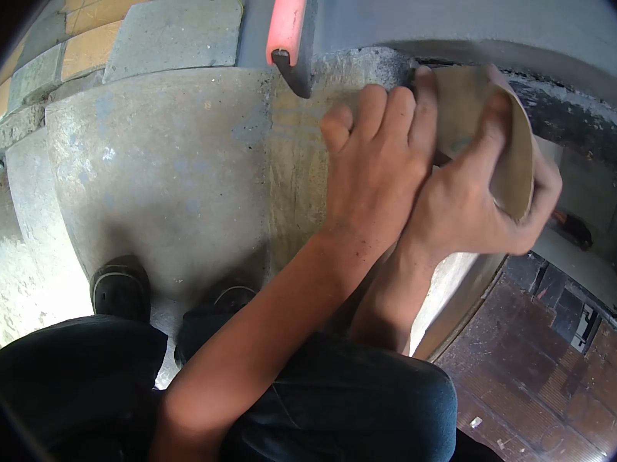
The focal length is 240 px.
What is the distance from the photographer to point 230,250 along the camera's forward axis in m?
0.383

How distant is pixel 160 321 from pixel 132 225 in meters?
0.208

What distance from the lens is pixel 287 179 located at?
28.8 cm

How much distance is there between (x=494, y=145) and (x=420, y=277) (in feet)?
0.381

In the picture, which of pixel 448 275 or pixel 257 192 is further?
pixel 448 275

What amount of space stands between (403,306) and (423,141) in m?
0.142

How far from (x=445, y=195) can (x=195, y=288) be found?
0.403 meters

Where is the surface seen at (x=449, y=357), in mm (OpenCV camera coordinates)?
(390, 359, 511)

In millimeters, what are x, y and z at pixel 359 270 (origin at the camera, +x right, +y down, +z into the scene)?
(39, 31, 178)

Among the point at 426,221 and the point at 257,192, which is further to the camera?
the point at 257,192

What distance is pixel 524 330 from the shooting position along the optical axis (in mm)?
412

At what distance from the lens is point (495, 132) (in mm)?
91

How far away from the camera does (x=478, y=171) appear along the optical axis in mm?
100

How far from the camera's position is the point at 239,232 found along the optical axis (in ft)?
1.230

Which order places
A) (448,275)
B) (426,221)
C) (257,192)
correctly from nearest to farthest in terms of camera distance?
1. (426,221)
2. (257,192)
3. (448,275)

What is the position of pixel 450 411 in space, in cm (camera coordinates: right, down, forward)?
(9.8, 13.0, 10.9)

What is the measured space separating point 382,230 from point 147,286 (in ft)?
1.203

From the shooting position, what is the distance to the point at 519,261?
524 millimetres

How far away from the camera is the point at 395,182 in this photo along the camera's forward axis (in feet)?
0.463

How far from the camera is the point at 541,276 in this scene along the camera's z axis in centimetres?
45.6

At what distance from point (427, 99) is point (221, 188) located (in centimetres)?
28.7

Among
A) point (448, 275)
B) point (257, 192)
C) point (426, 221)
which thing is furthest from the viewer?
point (448, 275)
